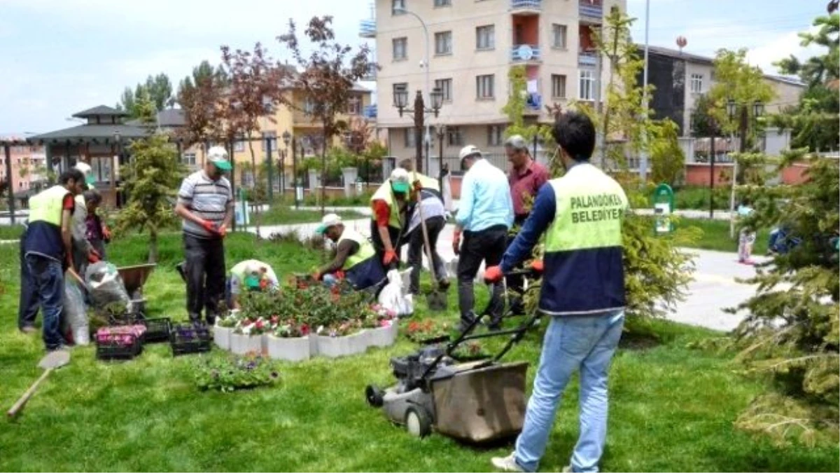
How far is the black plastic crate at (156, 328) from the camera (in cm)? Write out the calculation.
Edge pixels: (142, 322), (171, 322)
True size ≈ 28.4 cm
Apparent size = 171 − 142 = 29 px
Focal length ≈ 860 px
Depth = focal length × true size / apparent size = 860 × 28.4 / 29 = 842.2 cm
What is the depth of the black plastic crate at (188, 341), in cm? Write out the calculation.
Edge pixels: (169, 339), (212, 339)
True size ≈ 38.2 cm
Apparent size = 212 − 169 = 43 px
Depth = focal length × true size / apparent size = 860 × 38.2 / 43 = 764.0 cm
